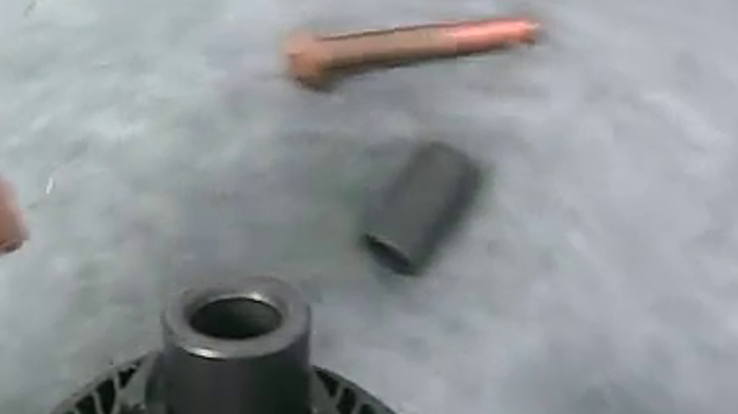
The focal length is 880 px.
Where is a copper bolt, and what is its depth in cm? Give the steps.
Pixel: (319, 59)
Opposite edges: (288, 63), (510, 46)
Apparent size = sqrt((510 - 288)^2 + (63 - 46)^2) = 223 px
Physical size: about 6.7 cm
Distance = focal length * physical size / apparent size = 880 * 6.7 / 223 = 26.4 cm
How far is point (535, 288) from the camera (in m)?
0.233
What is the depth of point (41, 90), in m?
0.297
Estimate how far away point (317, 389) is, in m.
0.123
